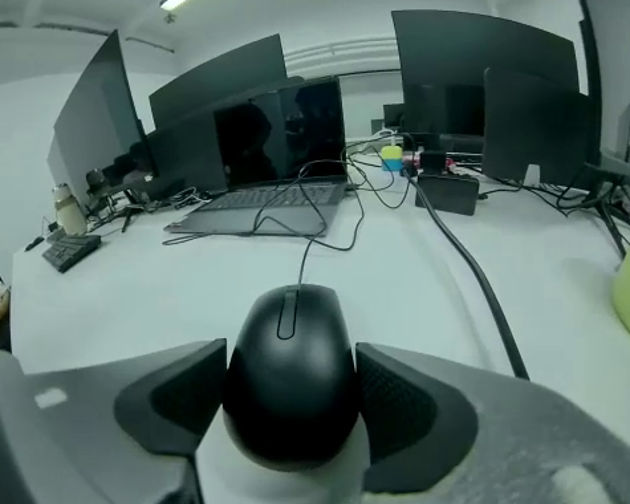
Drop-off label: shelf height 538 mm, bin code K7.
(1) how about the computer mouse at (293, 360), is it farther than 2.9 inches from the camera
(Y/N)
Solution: Y
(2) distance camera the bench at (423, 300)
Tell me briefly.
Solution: The depth is 5.8 inches.
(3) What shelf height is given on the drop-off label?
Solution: 538 mm
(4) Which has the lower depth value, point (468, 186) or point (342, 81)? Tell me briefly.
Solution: That's point (468, 186).
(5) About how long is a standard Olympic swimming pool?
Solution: An Olympic swimming pool is 50 metres long.
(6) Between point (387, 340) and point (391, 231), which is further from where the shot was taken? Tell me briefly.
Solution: The more distant is point (391, 231).
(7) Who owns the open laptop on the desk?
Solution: I can't tell who owns the laptop from the photo.
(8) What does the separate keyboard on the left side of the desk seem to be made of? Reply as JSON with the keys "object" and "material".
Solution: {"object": "keyboard", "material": "plastic"}
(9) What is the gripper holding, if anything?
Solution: It is holding a black computer mouse between its two fingers.
